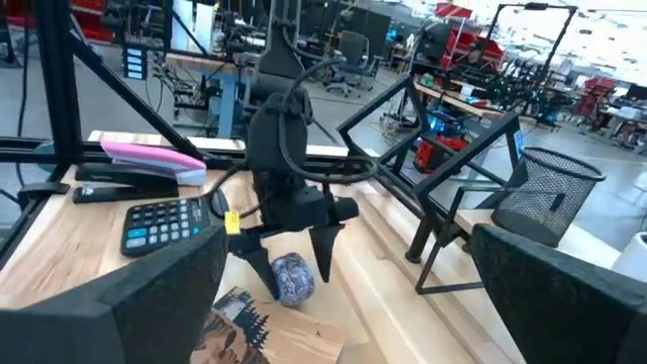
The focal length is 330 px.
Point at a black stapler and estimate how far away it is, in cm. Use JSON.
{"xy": [152, 183], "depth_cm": 57.5}
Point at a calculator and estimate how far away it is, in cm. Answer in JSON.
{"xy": [163, 222], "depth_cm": 48.2}
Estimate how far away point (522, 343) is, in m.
0.084
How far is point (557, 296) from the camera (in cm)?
7.2
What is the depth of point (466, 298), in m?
0.511
